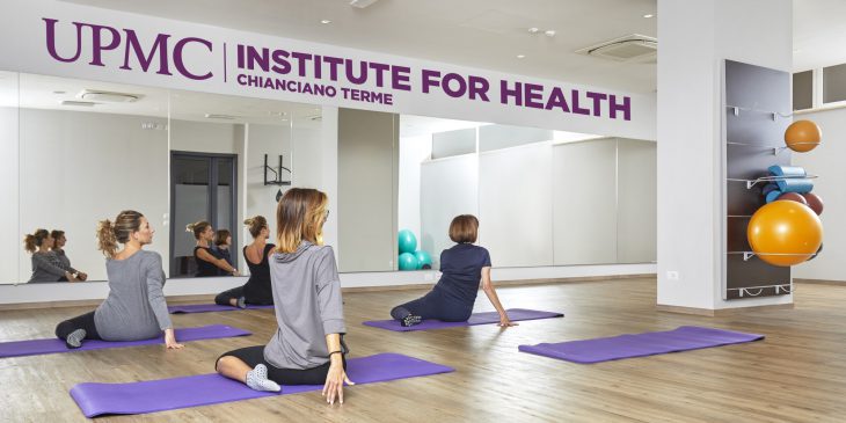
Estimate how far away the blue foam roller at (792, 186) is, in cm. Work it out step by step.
Edges: (777, 185), (814, 185)
Physical size ≈ 31.7 cm
Apparent size = 814 - 777 = 37 px
Focal length ≈ 710 px
Depth = focal length × physical size / apparent size = 710 × 31.7 / 37 = 608.3 cm
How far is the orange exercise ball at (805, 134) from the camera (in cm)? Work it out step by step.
Edges: (783, 136), (821, 136)
Physical size ≈ 31.9 cm
Apparent size = 821 - 783 = 38 px
Depth = focal length × physical size / apparent size = 710 × 31.9 / 38 = 596.0 cm
